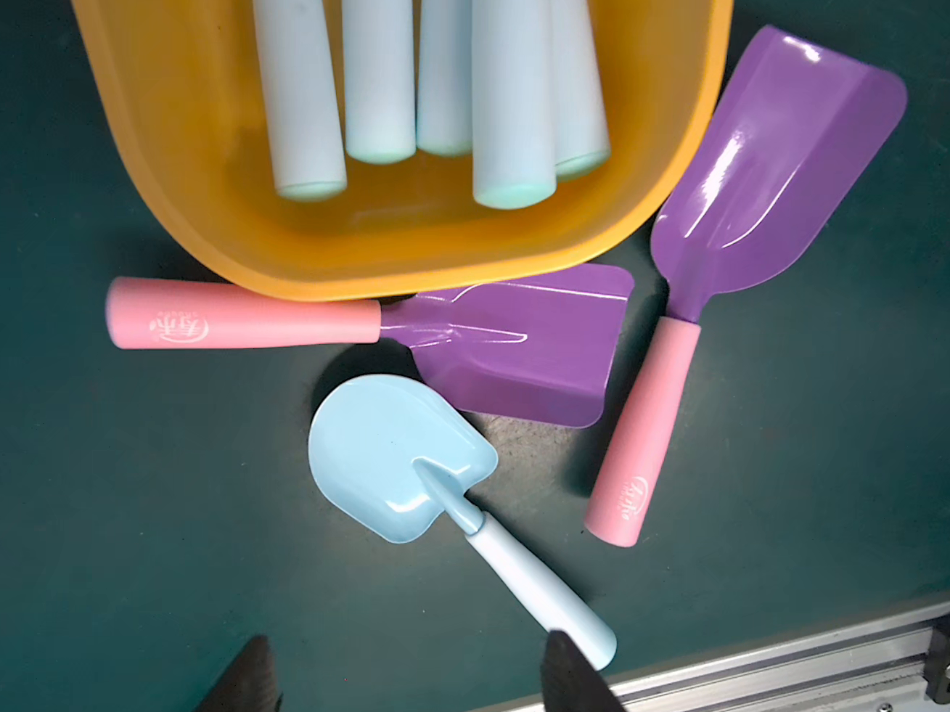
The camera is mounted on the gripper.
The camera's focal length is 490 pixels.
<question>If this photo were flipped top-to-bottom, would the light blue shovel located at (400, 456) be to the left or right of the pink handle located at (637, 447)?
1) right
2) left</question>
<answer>2) left</answer>
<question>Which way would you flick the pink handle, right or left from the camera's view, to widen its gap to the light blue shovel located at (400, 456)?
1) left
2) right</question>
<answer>2) right</answer>
